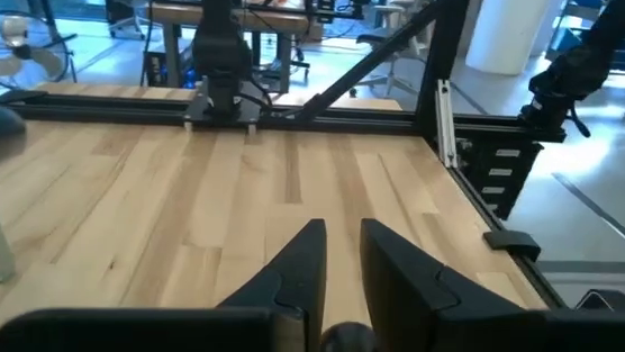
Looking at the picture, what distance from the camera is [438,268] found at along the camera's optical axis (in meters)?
0.073

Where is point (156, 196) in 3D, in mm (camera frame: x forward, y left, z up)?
(460, 196, -25)

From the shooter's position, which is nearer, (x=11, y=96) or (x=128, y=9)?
(x=11, y=96)

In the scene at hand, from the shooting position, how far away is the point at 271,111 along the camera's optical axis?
2.176 feet

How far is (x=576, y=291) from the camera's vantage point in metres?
1.652

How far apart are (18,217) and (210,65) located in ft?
1.050

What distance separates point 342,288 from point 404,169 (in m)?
0.270

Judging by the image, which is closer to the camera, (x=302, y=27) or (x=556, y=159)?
(x=302, y=27)

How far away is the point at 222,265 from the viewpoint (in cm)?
36.9

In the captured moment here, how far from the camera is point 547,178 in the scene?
2574mm

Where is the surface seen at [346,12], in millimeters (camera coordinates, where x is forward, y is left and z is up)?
(1949, -185, 882)

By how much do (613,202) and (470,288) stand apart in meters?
2.997

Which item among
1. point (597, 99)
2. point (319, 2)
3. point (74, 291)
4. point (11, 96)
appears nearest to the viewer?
point (74, 291)

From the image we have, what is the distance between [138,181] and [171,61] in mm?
1617

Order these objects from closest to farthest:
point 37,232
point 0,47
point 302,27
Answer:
point 37,232 < point 302,27 < point 0,47

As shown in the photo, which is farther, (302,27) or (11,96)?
(302,27)

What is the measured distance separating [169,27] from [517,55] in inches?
149.28

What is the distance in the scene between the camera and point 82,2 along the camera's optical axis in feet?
12.413

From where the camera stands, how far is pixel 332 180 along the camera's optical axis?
1.716ft

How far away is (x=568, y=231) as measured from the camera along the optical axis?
2045mm

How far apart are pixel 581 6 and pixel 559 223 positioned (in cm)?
333.7

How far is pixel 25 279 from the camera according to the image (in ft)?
1.104

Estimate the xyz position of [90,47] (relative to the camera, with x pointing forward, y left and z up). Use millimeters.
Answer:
(3733, 2300, 1328)
